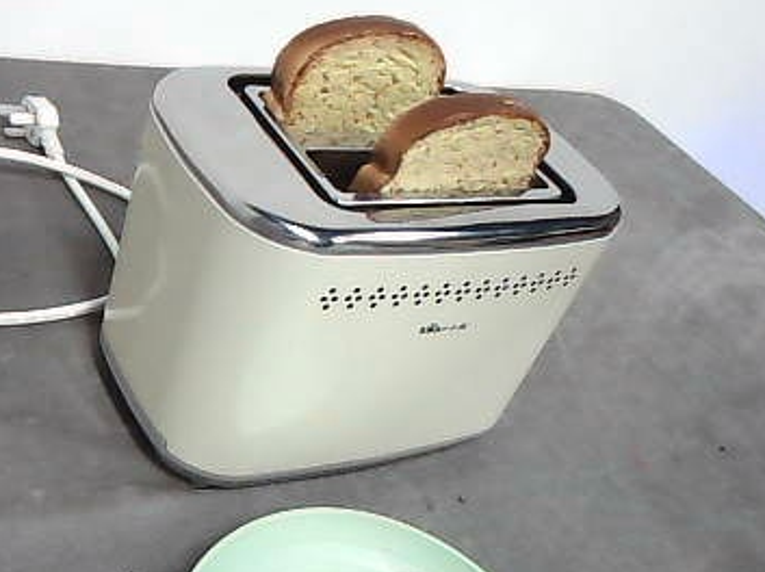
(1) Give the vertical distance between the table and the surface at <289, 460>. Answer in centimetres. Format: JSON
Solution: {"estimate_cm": 3.0}
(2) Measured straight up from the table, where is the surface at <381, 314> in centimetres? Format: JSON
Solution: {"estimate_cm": 13.7}
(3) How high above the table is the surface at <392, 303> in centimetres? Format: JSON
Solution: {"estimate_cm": 14.4}
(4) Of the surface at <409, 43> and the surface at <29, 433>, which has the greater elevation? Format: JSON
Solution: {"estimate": "surface at <409, 43>"}
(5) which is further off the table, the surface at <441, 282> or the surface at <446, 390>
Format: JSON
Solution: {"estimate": "surface at <441, 282>"}
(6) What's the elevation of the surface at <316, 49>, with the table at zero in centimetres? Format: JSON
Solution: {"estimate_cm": 21.3}
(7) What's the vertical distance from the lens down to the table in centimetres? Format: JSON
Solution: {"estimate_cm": 39.4}
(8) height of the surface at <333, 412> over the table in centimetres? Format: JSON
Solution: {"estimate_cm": 6.9}
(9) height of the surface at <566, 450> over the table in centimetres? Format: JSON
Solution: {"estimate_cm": 0.0}
